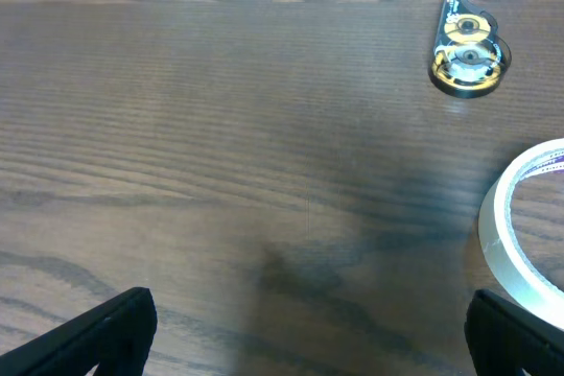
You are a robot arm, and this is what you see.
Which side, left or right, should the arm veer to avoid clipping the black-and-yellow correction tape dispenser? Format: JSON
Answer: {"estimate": "left"}
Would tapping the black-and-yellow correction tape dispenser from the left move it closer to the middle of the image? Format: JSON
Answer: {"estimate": "no"}
